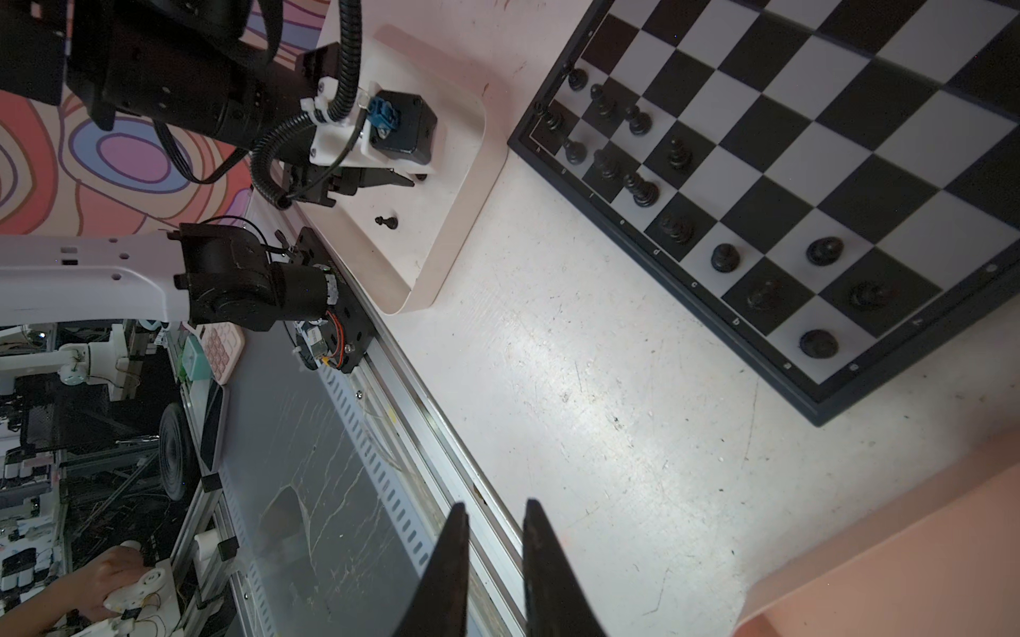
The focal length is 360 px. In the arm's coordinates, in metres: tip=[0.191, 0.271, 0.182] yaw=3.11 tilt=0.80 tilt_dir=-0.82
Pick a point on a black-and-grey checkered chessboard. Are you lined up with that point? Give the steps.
Black-and-grey checkered chessboard: pixel (841, 113)
Going straight down, the gripper lands at: (643, 415)
Error right in the image ~ 0.096 m
Error up in the image ~ 0.142 m
Image right, in the arm's axes = (cos(yaw), sin(yaw)) = (cos(3.11), sin(3.11)) = (-1.000, 0.032)
Image up, in the arm's axes = (-sin(yaw), cos(yaw)) = (-0.032, -1.000)
Move = error right * image right + error up * image up = 0.096 * (-1.000, 0.032) + 0.142 * (-0.032, -1.000) = (-0.101, -0.139) m
Goal = tip + move = (0.191, 0.271) + (-0.101, -0.139) = (0.090, 0.132) m
Distance to move = sqrt((-0.101)**2 + (-0.139)**2) = 0.172 m
Lined up (within 0.02 m)? 0.172 >= 0.02, so no
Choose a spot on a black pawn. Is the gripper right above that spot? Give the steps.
Black pawn: pixel (826, 248)
Going straight down, the gripper lands at: (643, 415)
Error right in the image ~ 0.087 m
Error up in the image ~ 0.084 m
Image right, in the arm's axes = (cos(yaw), sin(yaw)) = (cos(3.11), sin(3.11)) = (-1.000, 0.032)
Image up, in the arm's axes = (-sin(yaw), cos(yaw)) = (-0.032, -1.000)
Move = error right * image right + error up * image up = 0.087 * (-1.000, 0.032) + 0.084 * (-0.032, -1.000) = (-0.090, -0.081) m
Goal = tip + move = (0.191, 0.271) + (-0.090, -0.081) = (0.101, 0.190) m
Distance to move = sqrt((-0.090)**2 + (-0.081)**2) = 0.121 m
Lined up (within 0.02 m)? 0.121 >= 0.02, so no
